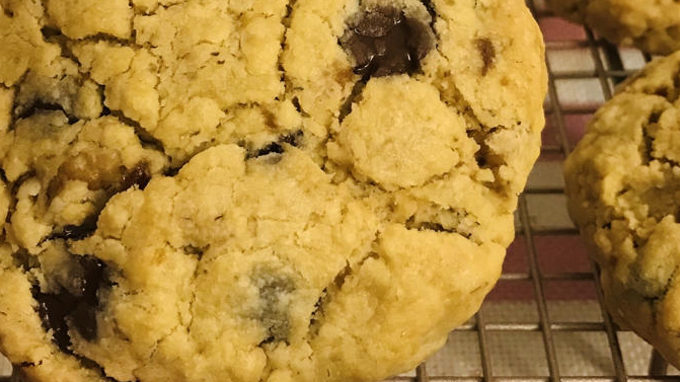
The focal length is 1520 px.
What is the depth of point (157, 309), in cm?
19.0
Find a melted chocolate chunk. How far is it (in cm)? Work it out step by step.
Position in the image: (386, 41)
Opposite edges: (341, 44), (433, 37)
Size in pixels = sqrt((433 - 341)^2 + (44 - 37)^2) = 92 px
Physical size: about 1.2 cm
Distance from the camera = focal length * physical size / size in pixels = 1520 * 1.2 / 92 = 19.8 cm
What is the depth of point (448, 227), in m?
0.198
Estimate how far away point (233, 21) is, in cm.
20.2
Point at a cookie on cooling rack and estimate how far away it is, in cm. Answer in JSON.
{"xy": [226, 112], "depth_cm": 19.8}
